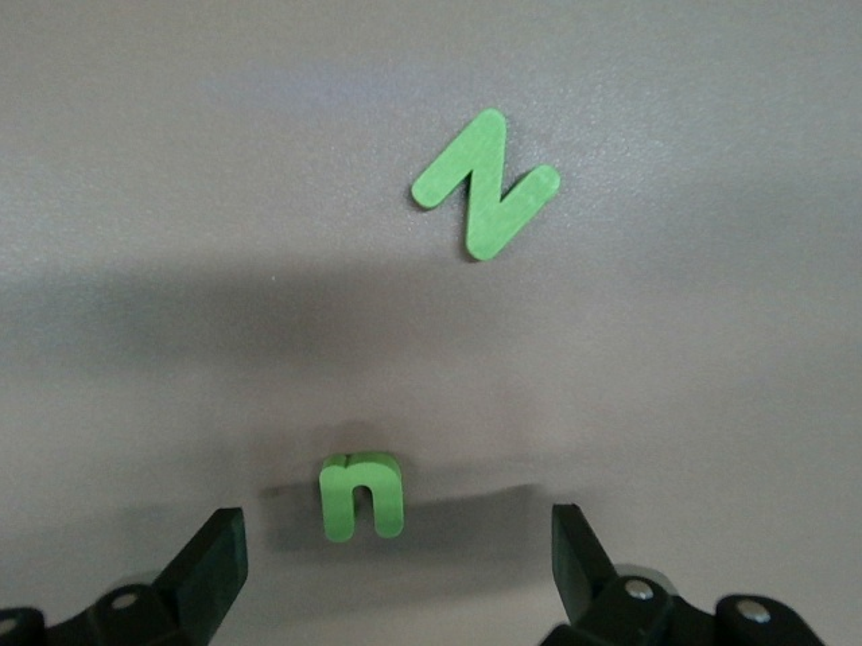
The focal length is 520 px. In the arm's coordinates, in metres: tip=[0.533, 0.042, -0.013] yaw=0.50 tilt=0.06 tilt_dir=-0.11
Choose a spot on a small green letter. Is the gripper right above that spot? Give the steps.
Small green letter: at (375, 471)
Going straight down, the gripper lands at: (399, 514)
Gap right in the image ≈ -0.007 m
Gap up in the image ≈ 0.021 m
Image right, in the arm's axes = (cos(yaw), sin(yaw)) = (cos(0.50), sin(0.50)) = (0.878, 0.479)
Image up, in the arm's axes = (-sin(yaw), cos(yaw)) = (-0.479, 0.878)
Move = gap right * image right + gap up * image up = -0.007 * (0.878, 0.479) + 0.021 * (-0.479, 0.878) = (-0.016, 0.015) m
Target = tip + move = (0.533, 0.042) + (-0.016, 0.015) = (0.517, 0.057) m
Length of the move = sqrt((-0.016)^2 + 0.015^2) = 0.022 m
Lined up (within 0.02 m)? 0.022 >= 0.02, so no
